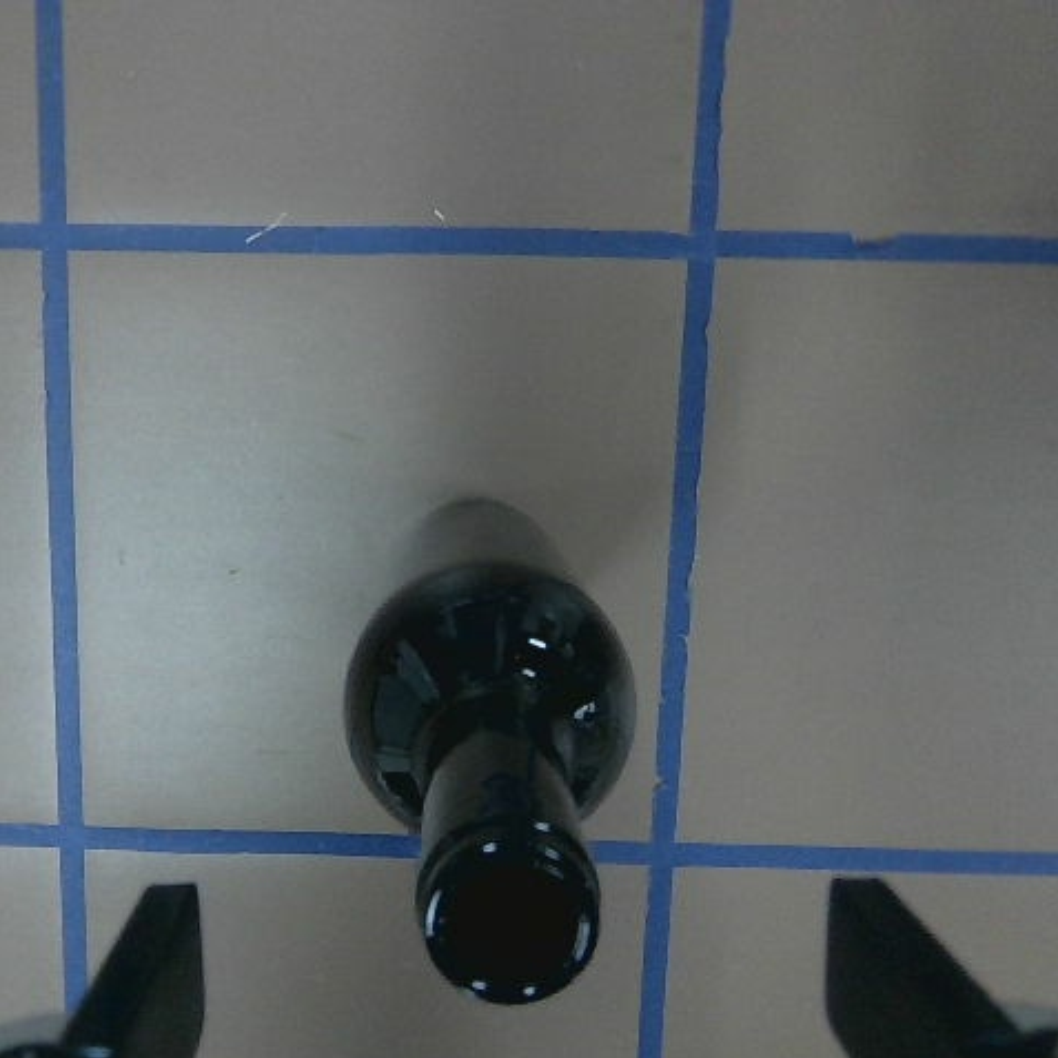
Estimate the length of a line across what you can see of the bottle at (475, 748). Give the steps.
Physical size ~ 6.7 cm
Endpoints: (346, 726), (617, 773)
Apparent size = sqrt((617 - 346)**2 + (773 - 726)**2) = 275 px
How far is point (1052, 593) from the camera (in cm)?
39.4
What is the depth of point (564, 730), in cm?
22.3
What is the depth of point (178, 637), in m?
0.408
